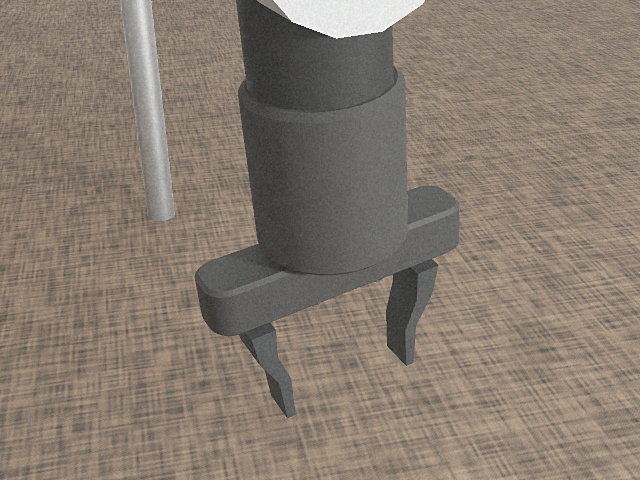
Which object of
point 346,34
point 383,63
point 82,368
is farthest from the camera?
point 82,368

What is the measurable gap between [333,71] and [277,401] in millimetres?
187

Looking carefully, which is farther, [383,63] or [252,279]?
[252,279]

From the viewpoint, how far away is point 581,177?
95.0 cm

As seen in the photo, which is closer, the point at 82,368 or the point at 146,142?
the point at 82,368

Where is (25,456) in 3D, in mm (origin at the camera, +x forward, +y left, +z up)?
(572, 198, -145)

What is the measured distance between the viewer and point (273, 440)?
0.58 m

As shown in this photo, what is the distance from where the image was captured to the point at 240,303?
37.2 centimetres

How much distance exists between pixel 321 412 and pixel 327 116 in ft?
1.07

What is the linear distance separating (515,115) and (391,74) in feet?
2.70

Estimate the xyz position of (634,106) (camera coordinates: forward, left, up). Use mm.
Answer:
(1148, -423, 180)

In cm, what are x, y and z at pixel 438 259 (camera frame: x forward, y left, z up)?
(79.5, -11.0, -1.8)

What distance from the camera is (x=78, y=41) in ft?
4.90

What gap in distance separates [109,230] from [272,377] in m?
0.49

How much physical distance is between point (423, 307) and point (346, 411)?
0.632 ft

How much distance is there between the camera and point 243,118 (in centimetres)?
35.2

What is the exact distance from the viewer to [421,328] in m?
0.70

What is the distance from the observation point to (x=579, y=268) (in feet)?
2.54

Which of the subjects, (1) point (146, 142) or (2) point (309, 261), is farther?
(1) point (146, 142)

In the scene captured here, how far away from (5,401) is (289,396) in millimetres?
297

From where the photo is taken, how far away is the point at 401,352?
1.492 feet

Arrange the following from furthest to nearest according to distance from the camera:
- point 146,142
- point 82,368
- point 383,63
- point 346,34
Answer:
1. point 146,142
2. point 82,368
3. point 383,63
4. point 346,34

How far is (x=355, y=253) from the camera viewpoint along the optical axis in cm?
36.4
